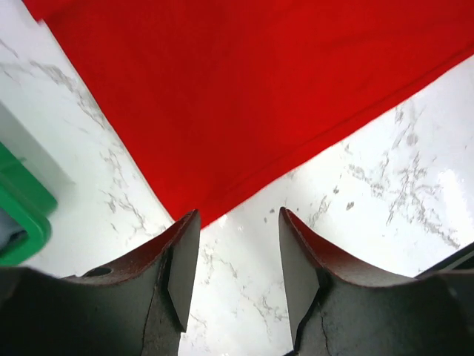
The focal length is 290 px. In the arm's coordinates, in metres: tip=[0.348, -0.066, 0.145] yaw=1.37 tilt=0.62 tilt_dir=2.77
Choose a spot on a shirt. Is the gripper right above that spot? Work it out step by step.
Shirt: at (259, 89)
Spot straight below the gripper: (223, 162)
Error right in the image: about 0.034 m
Error up in the image: about 0.066 m
Image right, in the arm's axes = (cos(yaw), sin(yaw)) = (cos(1.37), sin(1.37)) = (0.199, 0.980)
Image up, in the arm's axes = (-sin(yaw), cos(yaw)) = (-0.980, 0.199)
Move = error right * image right + error up * image up = 0.034 * (0.199, 0.980) + 0.066 * (-0.980, 0.199) = (-0.058, 0.046) m
New position = tip + move = (0.348, -0.066) + (-0.058, 0.046) = (0.290, -0.020) m
Length of the move = sqrt((-0.058)^2 + 0.046^2) = 0.074 m
Lined up (within 0.02 m)? 0.074 >= 0.02, so no
